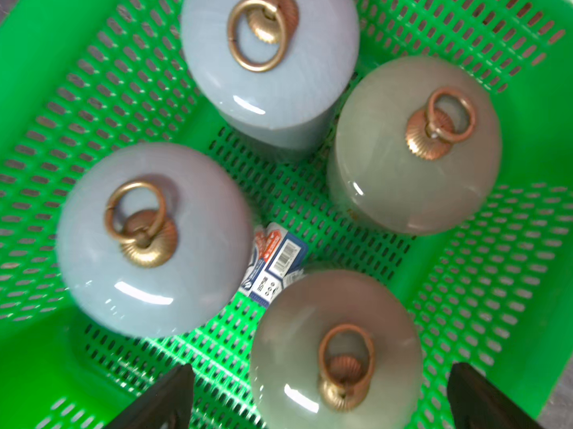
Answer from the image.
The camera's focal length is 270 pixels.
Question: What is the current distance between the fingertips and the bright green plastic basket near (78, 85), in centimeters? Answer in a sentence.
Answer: Measured from the fingertips, the bright green plastic basket is 15.9 cm away.

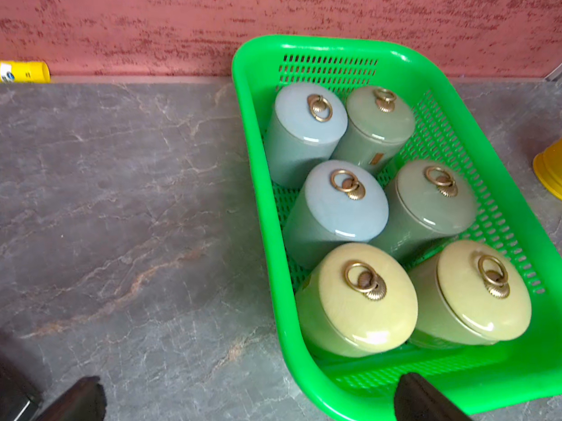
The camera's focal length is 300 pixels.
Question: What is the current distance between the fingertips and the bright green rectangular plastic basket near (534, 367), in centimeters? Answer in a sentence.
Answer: Measured from the fingertips, the bright green rectangular plastic basket is 26.8 cm away.

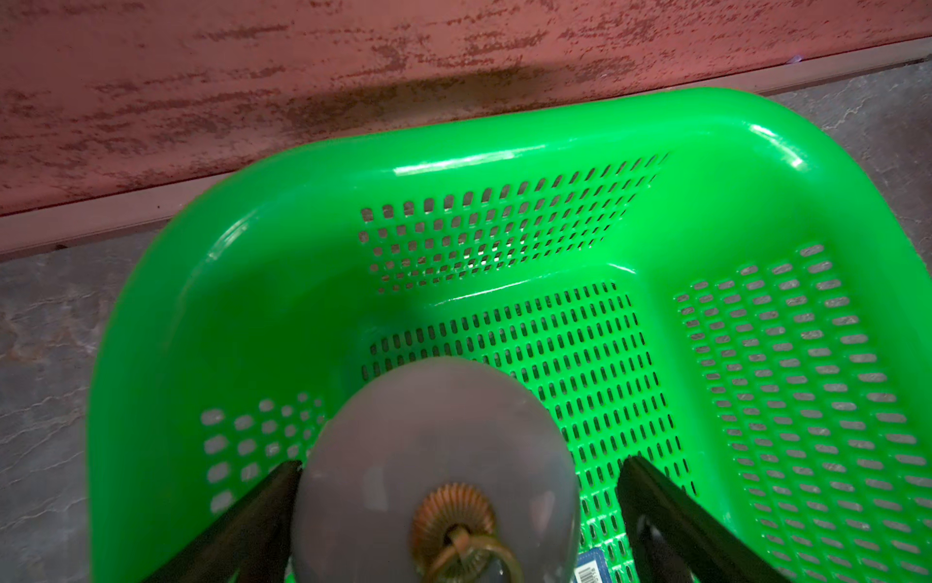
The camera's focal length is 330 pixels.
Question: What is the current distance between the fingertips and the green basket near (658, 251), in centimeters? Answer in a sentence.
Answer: Measured from the fingertips, the green basket is 16.5 cm away.

